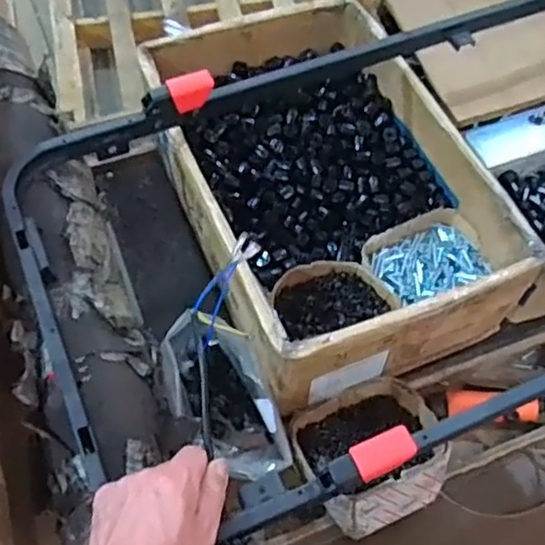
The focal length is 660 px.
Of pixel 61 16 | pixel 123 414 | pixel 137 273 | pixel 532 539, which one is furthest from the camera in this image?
pixel 61 16

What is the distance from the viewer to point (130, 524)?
0.509 m

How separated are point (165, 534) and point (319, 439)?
335 mm

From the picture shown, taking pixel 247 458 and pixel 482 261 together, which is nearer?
pixel 247 458

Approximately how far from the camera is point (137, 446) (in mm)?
624

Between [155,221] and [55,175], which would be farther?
[155,221]

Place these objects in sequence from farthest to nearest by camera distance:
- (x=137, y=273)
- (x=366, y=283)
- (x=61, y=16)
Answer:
(x=61, y=16), (x=137, y=273), (x=366, y=283)

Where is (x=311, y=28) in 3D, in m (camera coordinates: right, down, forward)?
(0.059, -0.374, 1.019)

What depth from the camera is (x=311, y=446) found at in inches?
31.22

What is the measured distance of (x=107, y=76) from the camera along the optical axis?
2.136m

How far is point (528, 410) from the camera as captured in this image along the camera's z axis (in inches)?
33.42

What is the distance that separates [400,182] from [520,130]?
22.4 cm

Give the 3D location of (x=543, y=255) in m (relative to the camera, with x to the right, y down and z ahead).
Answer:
(0.316, -0.019, 0.770)

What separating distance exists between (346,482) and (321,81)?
2.145 ft

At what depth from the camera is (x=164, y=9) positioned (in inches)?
82.35

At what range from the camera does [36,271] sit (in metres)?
0.671

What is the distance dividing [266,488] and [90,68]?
1.825 metres

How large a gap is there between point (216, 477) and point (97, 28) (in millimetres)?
1863

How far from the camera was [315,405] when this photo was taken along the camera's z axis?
802 millimetres

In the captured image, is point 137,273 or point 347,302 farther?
point 137,273

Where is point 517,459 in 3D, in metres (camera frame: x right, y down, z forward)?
(0.549, 0.420, 1.474)

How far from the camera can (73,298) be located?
702 mm

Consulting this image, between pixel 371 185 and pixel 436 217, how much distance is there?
10.5 cm
